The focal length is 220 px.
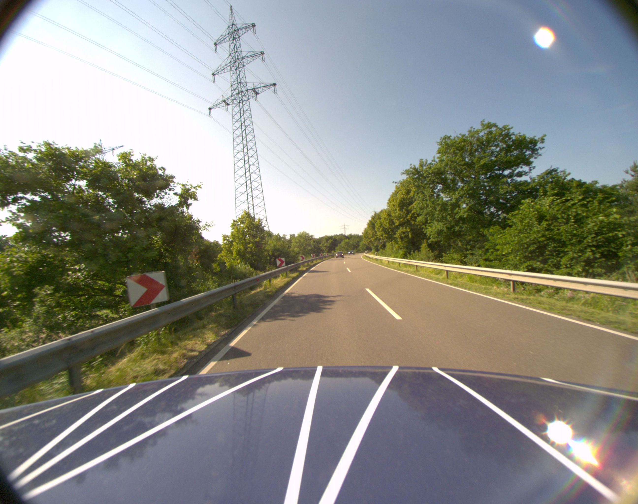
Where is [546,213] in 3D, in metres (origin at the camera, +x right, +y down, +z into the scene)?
(9.55, -1.74, 9.45)

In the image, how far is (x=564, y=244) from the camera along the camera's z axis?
8.43 m

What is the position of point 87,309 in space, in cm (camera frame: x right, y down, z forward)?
(-821, 195, 788)

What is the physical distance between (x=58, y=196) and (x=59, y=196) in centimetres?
3

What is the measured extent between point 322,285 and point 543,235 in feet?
30.4

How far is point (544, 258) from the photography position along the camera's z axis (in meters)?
9.29

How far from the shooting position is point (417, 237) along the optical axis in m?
24.5

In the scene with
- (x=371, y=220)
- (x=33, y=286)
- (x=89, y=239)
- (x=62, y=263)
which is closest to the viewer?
(x=33, y=286)

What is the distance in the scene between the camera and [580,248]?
8413mm

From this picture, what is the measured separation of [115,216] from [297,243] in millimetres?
35288

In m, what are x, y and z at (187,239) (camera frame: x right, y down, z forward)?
(-5.09, -0.57, 8.59)

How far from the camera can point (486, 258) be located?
1293cm

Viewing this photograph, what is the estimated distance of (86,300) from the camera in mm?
7134

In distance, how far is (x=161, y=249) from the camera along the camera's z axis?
26.2 feet

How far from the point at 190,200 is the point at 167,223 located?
93.9 inches

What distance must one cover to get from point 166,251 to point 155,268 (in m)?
0.84

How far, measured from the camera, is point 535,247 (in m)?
9.17

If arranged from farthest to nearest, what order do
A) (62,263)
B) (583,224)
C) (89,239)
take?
(583,224) > (62,263) > (89,239)

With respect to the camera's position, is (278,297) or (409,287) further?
(409,287)

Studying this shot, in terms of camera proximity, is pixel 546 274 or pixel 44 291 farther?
pixel 546 274

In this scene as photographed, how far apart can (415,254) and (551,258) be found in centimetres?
1723

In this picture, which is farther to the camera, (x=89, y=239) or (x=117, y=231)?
(x=117, y=231)

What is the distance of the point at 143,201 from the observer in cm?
805
